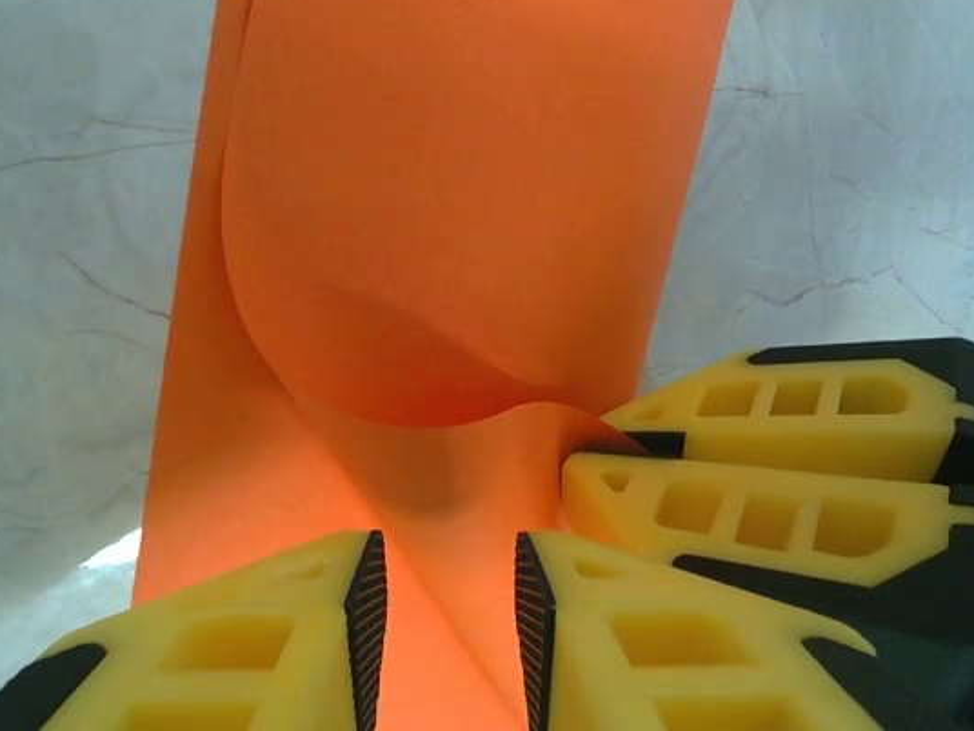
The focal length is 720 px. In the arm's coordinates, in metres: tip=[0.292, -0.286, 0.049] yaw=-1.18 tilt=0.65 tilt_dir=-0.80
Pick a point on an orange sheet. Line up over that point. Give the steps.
Orange sheet: pixel (467, 48)
Going straight down, the gripper lands at: (344, 480)
Offset right in the image ≈ 0.023 m
Offset up in the image ≈ 0.068 m
Image right, in the arm's axes = (cos(yaw), sin(yaw)) = (cos(-1.18), sin(-1.18)) = (0.381, -0.925)
Image up, in the arm's axes = (-sin(yaw), cos(yaw)) = (0.925, 0.381)
Move = offset right × image right + offset up × image up = 0.023 × (0.381, -0.925) + 0.068 × (0.925, 0.381) = (0.072, 0.005) m
New position = tip + move = (0.292, -0.286) + (0.072, 0.005) = (0.364, -0.281) m
Length of the move = √(0.072² + 0.005²) = 0.072 m
Lined up to begin with (within 0.02 m)? 0.072 ≥ 0.02, so no
